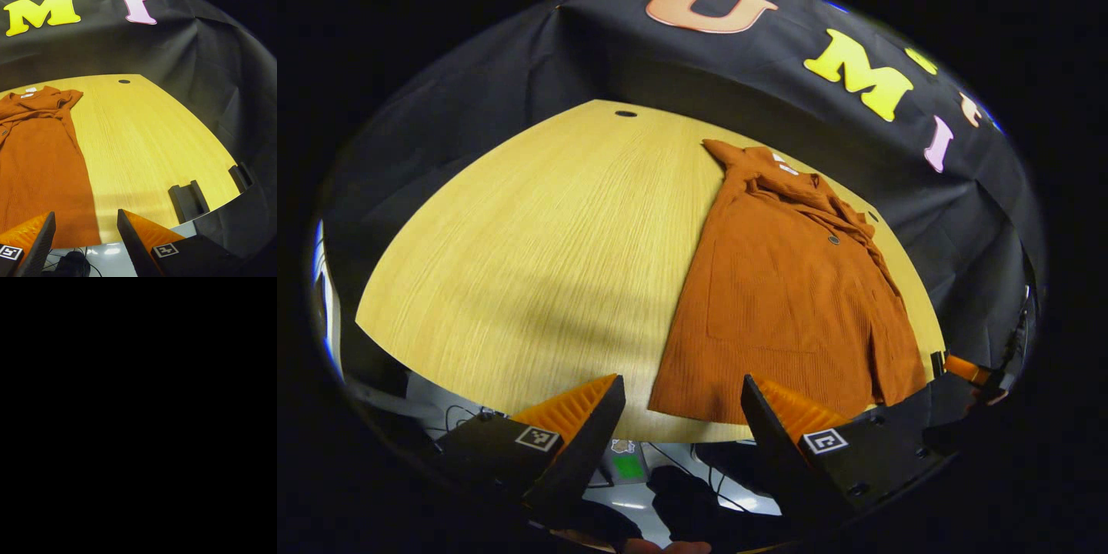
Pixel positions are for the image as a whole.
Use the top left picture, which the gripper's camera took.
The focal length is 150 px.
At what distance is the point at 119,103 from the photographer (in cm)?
45.8

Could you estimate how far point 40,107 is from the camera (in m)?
0.343

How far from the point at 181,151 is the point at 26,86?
765 millimetres

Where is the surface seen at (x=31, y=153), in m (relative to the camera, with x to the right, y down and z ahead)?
(-0.212, 0.032, 0.239)

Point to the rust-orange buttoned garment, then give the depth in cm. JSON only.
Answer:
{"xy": [20, 165], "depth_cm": 21.0}

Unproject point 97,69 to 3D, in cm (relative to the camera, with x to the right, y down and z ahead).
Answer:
(-17.8, -41.4, 68.1)

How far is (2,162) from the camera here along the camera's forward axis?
0.200m

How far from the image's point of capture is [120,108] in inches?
17.02

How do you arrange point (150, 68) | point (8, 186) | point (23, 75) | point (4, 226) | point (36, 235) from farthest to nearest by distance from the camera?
point (150, 68) > point (23, 75) > point (8, 186) > point (4, 226) > point (36, 235)

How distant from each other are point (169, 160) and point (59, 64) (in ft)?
2.243

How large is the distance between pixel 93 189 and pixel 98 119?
0.731 ft

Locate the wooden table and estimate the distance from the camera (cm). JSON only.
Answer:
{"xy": [153, 137], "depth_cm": 34.5}

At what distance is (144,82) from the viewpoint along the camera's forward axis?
68.0 centimetres

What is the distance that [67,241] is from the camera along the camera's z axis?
13.5 cm

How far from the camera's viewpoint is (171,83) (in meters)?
0.930

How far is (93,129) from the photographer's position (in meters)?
0.337

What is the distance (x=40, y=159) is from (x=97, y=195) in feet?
0.458

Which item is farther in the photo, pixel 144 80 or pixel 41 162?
pixel 144 80

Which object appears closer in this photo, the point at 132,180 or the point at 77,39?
the point at 132,180
